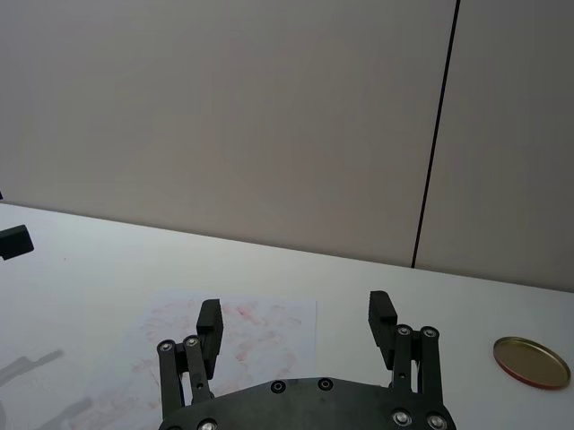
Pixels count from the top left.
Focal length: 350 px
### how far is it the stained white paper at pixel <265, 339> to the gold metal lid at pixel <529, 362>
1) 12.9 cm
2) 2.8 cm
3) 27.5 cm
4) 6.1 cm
3) 27.5 cm

